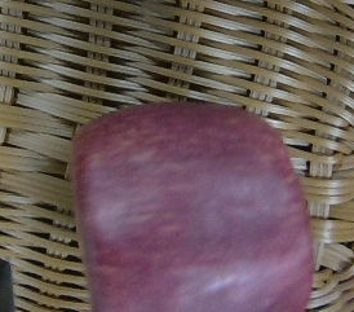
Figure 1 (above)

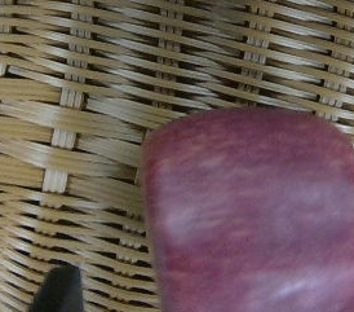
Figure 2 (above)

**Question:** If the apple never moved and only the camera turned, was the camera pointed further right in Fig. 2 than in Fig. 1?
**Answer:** no

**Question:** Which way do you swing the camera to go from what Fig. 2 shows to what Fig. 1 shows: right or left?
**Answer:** right

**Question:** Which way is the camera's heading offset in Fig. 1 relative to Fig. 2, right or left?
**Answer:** right

